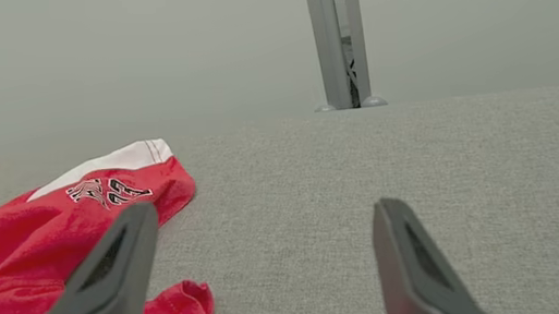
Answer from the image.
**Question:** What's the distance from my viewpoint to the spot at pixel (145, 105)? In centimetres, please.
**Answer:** 85.4 centimetres

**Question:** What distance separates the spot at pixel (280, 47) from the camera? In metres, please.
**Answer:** 0.774 metres

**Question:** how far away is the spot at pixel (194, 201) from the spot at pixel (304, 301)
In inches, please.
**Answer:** 5.5 inches

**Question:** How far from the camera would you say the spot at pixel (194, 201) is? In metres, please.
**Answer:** 0.396 metres

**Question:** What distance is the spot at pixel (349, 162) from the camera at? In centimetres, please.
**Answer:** 40.1 centimetres

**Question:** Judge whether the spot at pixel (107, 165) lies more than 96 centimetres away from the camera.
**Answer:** No

